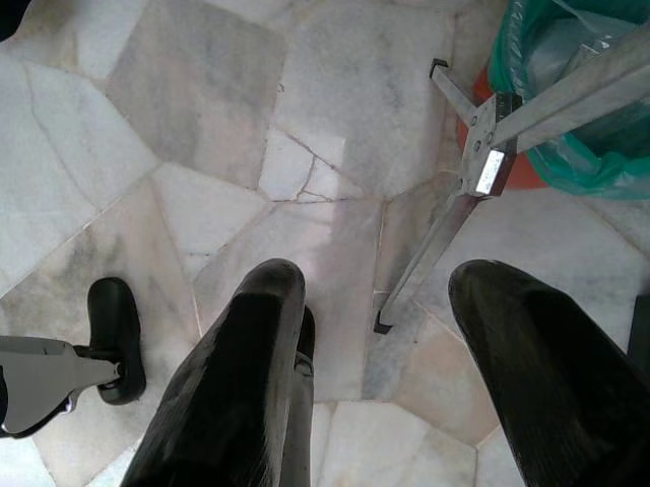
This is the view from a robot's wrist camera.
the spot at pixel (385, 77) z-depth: 64 cm
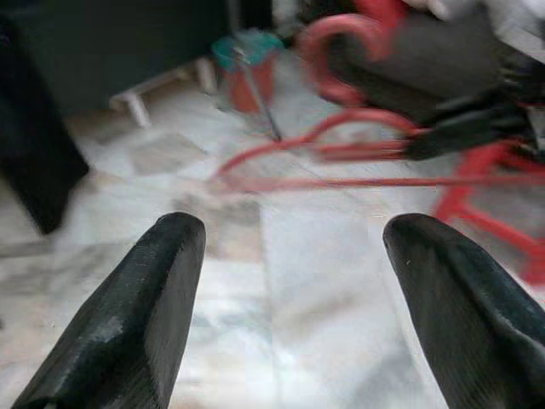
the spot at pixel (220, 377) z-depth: 83 cm
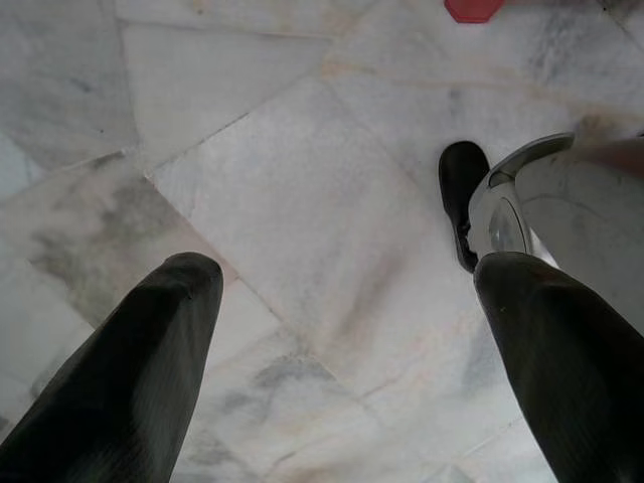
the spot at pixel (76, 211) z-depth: 73 cm
